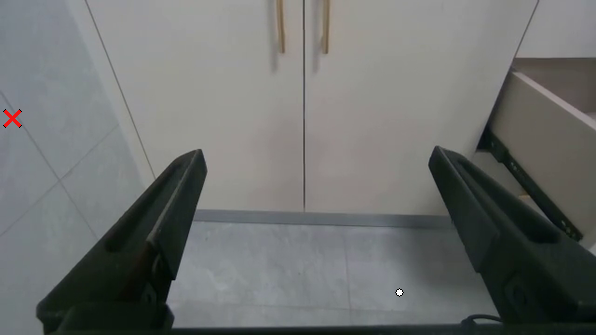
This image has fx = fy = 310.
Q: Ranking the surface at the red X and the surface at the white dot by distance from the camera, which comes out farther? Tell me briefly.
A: The farther one is the surface at the white dot.
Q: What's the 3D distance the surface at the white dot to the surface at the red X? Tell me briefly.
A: 90.6 cm
